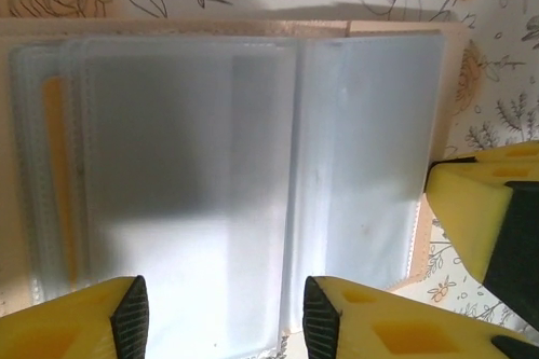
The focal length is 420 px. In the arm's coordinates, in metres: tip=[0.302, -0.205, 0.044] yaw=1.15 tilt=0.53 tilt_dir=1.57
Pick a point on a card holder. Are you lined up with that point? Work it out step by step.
Card holder: pixel (193, 152)
Where the gripper would land: (190, 257)
Error right in the image: about 0.001 m
Error up in the image: about 0.029 m
Image right, in the arm's axes = (cos(yaw), sin(yaw)) = (cos(1.15), sin(1.15)) = (0.408, 0.913)
Image up, in the arm's axes = (-sin(yaw), cos(yaw)) = (-0.913, 0.408)
Move = error right * image right + error up * image up = 0.001 * (0.408, 0.913) + 0.029 * (-0.913, 0.408) = (-0.026, 0.013) m
Goal = tip + move = (0.302, -0.205) + (-0.026, 0.013) = (0.276, -0.192) m
Distance to move = sqrt((-0.026)^2 + 0.013^2) = 0.029 m
Lined up (within 0.02 m)? 0.029 >= 0.02, so no
